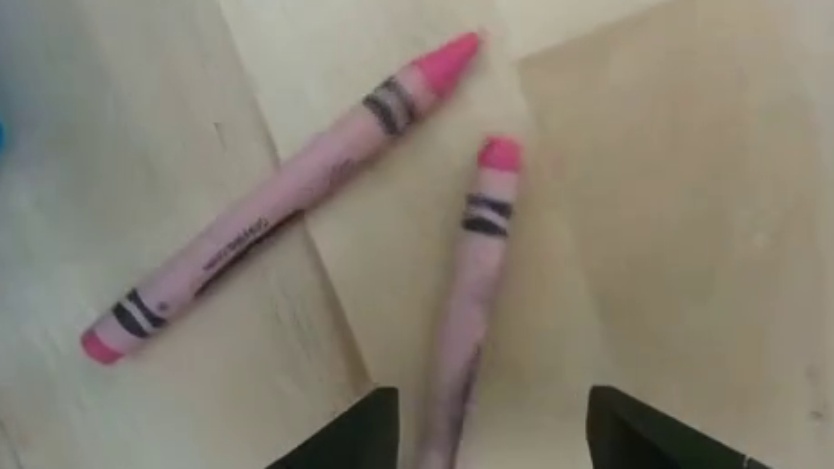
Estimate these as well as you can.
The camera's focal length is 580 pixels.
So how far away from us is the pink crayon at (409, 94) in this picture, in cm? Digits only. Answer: 9.8
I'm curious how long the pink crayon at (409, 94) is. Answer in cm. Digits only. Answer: 9.2
